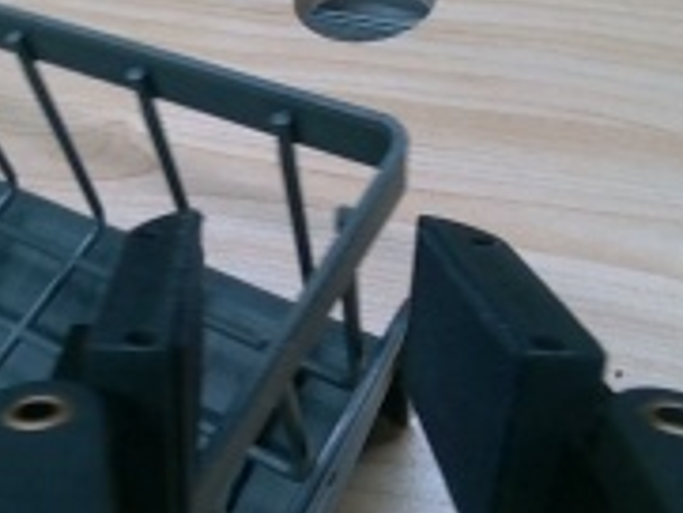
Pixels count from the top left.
Range to the spot at (473,47)? (in millimeters) No need to be exact. Don't use digits. -> two hundred seventy-one millimetres
Quick one: depth of the spot at (77,39)? (in millimeters) No need to be exact. Don't use digits. -> one hundred forty millimetres
Please report the distance between the lens and the spot at (383,5). (in millimeters) No need to be exact. Don't use digits. -> three hundred five millimetres
